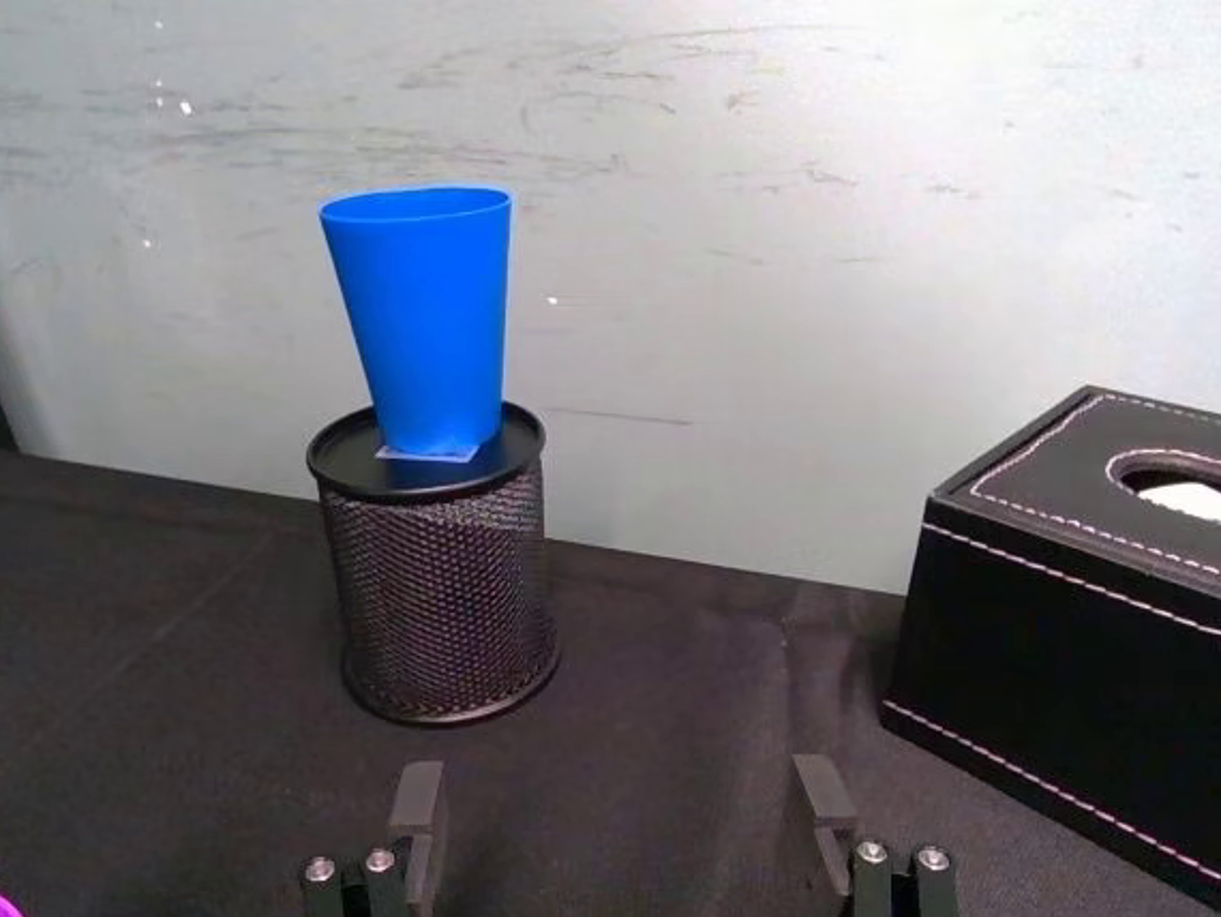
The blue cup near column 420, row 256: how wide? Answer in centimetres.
5.0
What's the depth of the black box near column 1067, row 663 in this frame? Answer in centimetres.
24.1
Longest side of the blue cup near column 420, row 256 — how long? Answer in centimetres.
9.5
